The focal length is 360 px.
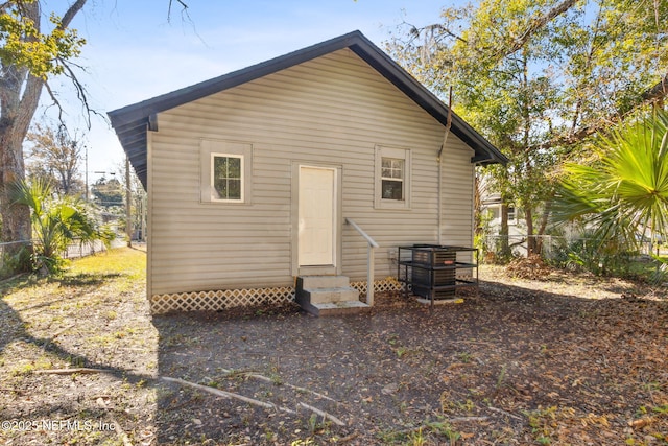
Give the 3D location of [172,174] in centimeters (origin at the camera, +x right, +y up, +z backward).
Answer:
(-261, 78, -577)

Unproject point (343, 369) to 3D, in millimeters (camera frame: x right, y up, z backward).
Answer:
(105, -1544, -3760)

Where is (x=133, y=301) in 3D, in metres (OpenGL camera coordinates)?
(-3.79, -1.48, -6.71)

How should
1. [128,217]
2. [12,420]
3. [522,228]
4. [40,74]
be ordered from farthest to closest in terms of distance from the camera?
[128,217] > [522,228] > [40,74] > [12,420]

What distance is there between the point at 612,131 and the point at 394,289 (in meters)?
4.70

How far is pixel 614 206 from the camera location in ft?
15.8

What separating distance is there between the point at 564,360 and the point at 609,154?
9.79 feet

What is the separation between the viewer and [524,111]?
11086 millimetres

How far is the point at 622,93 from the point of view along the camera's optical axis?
30.8ft

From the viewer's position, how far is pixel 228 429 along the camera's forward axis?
8.56 ft

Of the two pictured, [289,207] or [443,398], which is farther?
[289,207]

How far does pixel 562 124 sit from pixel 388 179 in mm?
7009

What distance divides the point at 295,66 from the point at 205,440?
20.0 ft

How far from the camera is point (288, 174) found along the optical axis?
660 cm

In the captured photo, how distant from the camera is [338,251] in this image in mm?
7020

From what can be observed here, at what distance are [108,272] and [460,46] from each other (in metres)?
12.9

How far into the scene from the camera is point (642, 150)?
435 centimetres

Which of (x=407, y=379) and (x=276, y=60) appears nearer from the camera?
(x=407, y=379)

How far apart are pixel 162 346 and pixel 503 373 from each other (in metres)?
3.91

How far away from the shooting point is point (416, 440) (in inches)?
98.0

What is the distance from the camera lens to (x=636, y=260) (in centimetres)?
1025

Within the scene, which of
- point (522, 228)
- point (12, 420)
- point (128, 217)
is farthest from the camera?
point (128, 217)

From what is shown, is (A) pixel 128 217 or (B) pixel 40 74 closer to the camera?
(B) pixel 40 74
